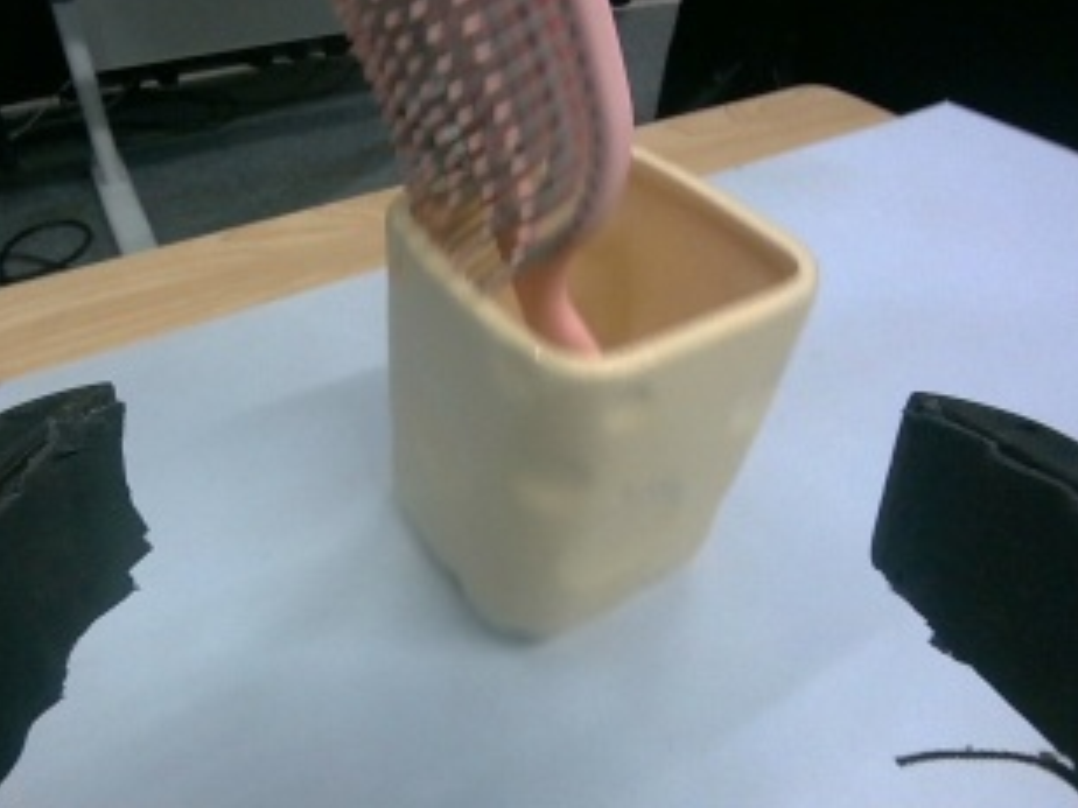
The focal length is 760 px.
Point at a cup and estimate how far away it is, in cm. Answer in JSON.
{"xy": [593, 449], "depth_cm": 16.0}
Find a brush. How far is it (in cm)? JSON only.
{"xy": [498, 89], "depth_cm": 13.4}
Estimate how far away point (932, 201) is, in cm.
41.7
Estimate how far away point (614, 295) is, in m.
0.235
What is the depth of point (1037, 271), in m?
0.370
